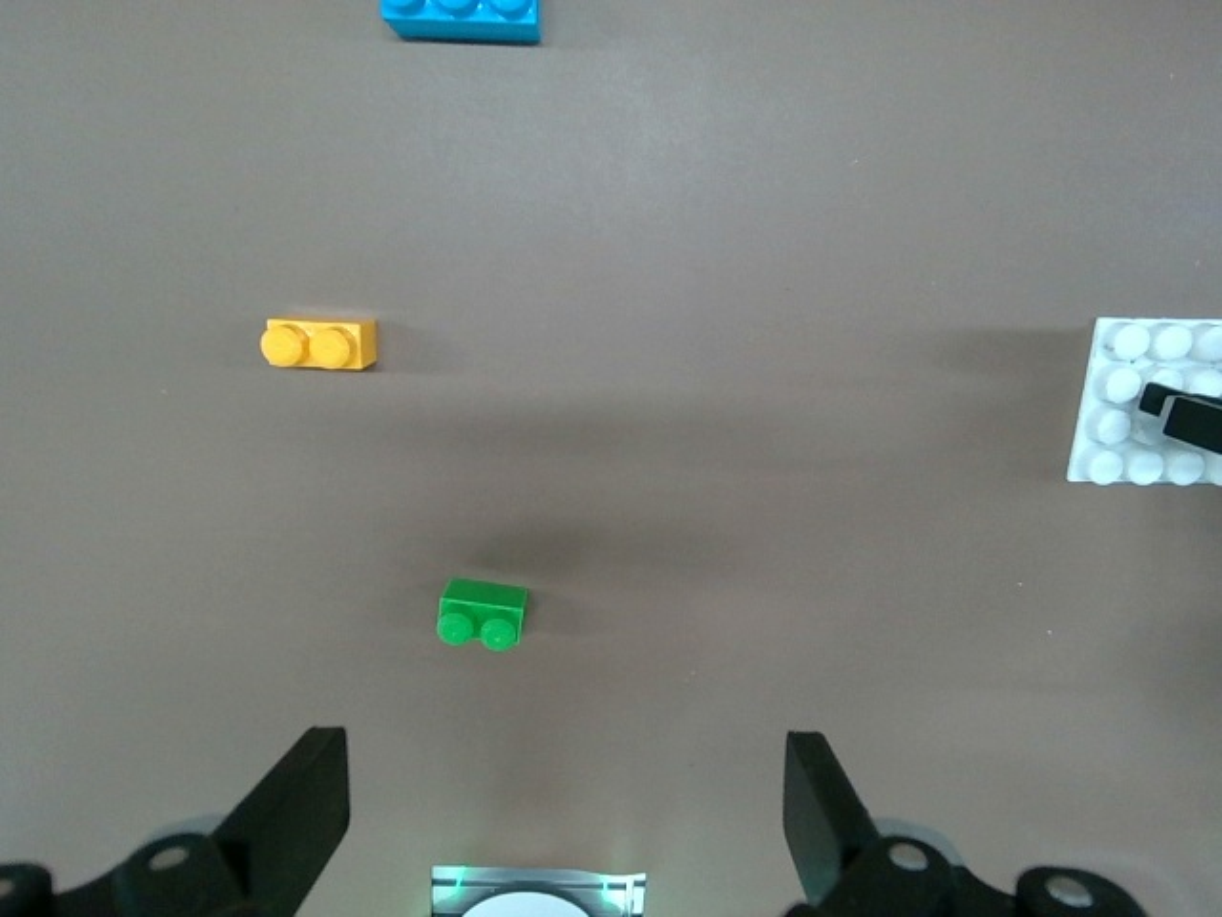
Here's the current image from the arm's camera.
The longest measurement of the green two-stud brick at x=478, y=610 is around 6.1 centimeters.
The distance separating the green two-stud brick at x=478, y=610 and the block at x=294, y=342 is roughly 22.7 centimeters.
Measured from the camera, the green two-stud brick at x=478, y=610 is 54.9 centimeters away.
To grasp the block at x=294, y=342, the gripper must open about 3.3 centimeters.
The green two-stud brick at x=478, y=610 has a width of 4.2 centimeters.
